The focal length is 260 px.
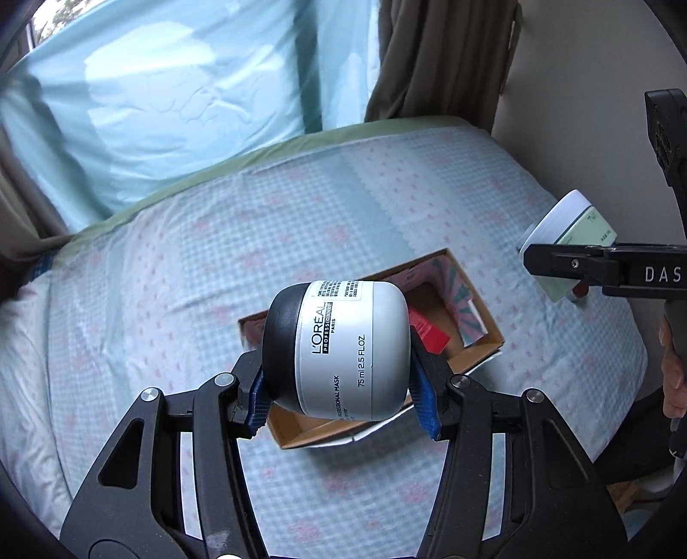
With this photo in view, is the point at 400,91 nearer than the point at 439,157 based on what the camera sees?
No

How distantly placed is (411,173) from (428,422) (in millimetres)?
598

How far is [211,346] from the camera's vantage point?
391mm

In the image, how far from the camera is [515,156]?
0.80 metres

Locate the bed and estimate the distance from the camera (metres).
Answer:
(150,267), 0.461 metres

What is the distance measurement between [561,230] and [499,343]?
0.24 metres

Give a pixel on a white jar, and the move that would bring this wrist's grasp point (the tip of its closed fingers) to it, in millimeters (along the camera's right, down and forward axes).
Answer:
(343,348), offset (0, -8, -52)

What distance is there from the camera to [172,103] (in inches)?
23.75

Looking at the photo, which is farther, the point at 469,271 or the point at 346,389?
the point at 469,271

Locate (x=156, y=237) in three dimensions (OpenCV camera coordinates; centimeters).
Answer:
(-43.1, -6.1, 49.9)

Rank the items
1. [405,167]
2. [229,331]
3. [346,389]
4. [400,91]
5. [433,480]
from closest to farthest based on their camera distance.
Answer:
[346,389], [433,480], [229,331], [405,167], [400,91]

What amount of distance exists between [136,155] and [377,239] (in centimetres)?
88.1

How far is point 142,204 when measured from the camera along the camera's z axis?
0.54m

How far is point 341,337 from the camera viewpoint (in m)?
0.08

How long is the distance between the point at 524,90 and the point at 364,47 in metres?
0.58

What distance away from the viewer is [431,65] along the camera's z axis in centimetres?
59.2

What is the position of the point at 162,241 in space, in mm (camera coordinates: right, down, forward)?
(-408, -50, 494)

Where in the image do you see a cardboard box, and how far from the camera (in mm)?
[477,318], 339 mm

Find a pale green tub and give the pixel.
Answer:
[576,232]

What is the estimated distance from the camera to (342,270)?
1.524 ft

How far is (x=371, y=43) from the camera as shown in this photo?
0.65 m
